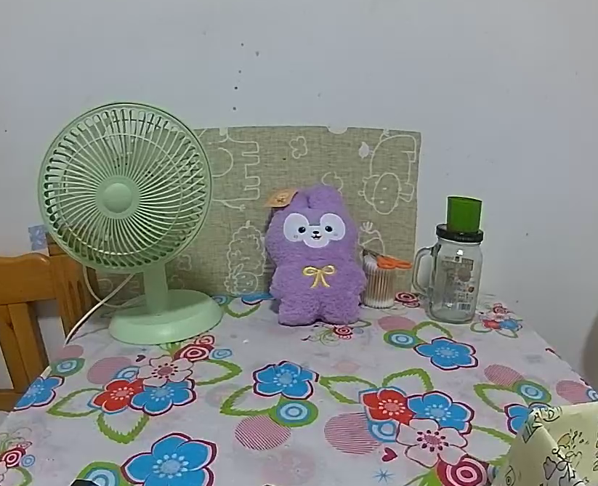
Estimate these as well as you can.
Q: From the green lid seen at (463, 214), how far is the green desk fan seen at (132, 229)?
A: 44.8 centimeters
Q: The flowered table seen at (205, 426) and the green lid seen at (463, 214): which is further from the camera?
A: the green lid
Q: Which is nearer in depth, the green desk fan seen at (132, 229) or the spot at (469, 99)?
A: the green desk fan seen at (132, 229)
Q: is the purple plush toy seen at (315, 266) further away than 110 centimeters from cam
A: no
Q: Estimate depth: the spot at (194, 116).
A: 70.0 centimeters
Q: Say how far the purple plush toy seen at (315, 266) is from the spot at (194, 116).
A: 31.6 centimeters
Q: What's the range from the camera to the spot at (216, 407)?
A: 43.2 centimeters
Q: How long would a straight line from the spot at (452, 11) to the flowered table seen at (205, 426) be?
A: 74.6 centimeters
